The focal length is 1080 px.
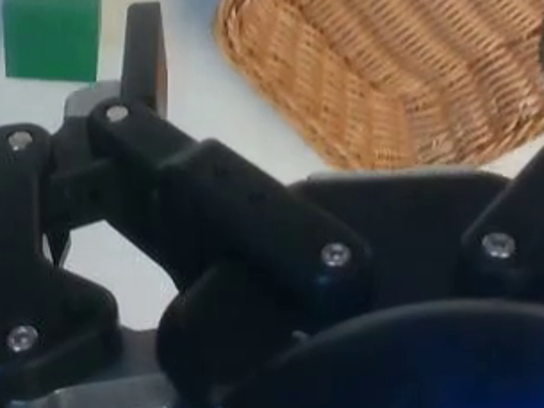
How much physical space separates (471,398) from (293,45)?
1.629 ft

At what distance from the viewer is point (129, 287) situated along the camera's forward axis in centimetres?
78.2

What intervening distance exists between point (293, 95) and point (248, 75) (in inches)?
1.40

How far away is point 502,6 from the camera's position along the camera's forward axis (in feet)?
1.998

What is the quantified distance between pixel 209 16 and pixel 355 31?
0.276 feet

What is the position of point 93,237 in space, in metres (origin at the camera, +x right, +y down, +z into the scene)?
(-0.123, 0.023, 0.743)

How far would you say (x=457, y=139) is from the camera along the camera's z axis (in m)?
0.641

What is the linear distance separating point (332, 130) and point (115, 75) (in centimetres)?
13.7

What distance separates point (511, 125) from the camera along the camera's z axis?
624mm

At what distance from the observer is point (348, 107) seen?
0.630 meters

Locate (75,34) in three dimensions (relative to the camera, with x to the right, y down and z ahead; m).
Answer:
(-0.103, -0.089, 0.562)

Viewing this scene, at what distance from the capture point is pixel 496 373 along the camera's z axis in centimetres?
11.5

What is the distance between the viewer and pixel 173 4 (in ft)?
2.007

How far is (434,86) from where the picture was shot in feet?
2.120

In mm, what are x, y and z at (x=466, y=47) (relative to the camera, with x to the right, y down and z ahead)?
(112, -90, 627)

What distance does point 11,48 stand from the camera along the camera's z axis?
566mm
